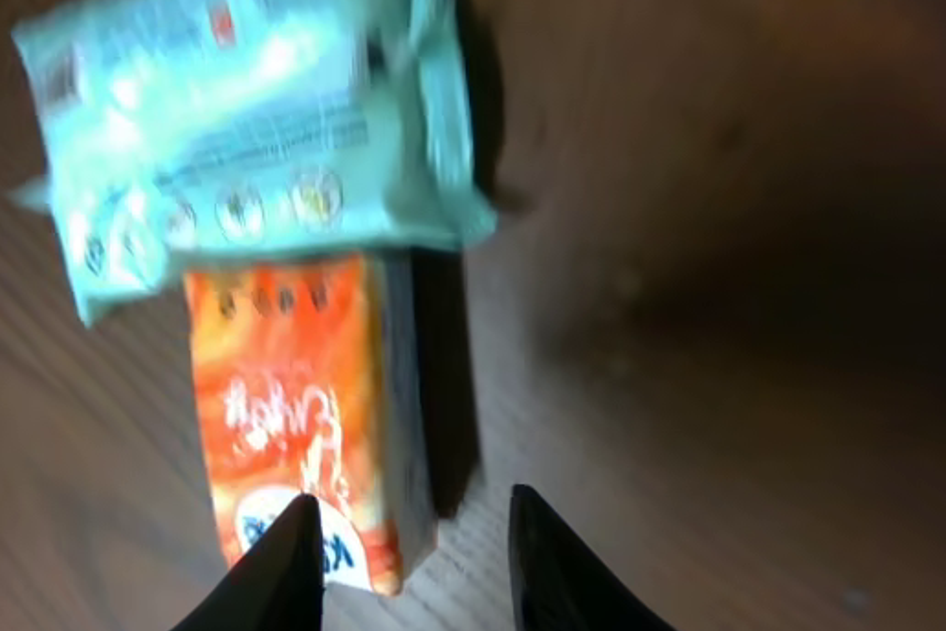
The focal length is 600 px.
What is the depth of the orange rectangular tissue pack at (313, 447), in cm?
12.8
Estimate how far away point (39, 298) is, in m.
0.193
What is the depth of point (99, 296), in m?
0.164
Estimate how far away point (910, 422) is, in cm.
11.3
